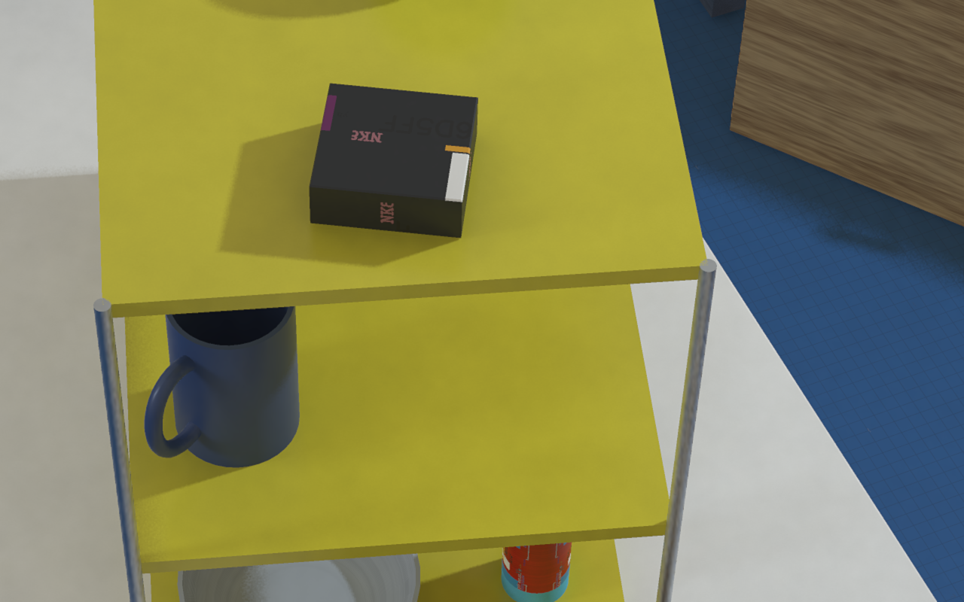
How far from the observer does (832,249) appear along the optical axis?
289.0 centimetres

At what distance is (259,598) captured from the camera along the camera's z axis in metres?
1.841

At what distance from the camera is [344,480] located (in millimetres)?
1630

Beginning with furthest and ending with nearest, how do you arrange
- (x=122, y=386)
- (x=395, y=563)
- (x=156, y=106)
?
(x=122, y=386), (x=395, y=563), (x=156, y=106)

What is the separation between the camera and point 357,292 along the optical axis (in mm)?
1430

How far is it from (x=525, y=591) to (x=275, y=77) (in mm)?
460

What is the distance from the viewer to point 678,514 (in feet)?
5.256

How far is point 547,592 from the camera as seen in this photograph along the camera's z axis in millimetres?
1837

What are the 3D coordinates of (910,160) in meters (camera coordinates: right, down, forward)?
(0.432, -0.141, 2.883)

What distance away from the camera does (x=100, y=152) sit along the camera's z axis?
148.2 cm

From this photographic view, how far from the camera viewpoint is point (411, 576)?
1822 millimetres

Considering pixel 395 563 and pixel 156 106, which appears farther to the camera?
pixel 395 563

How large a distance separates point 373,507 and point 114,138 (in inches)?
10.73

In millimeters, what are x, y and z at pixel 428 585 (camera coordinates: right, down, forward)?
(-35, 184, 1856)

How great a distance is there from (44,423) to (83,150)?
0.252m

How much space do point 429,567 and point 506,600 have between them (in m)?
0.056

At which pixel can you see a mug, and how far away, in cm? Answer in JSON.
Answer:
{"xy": [228, 386], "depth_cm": 157.6}

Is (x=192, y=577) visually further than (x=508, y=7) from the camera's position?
Yes
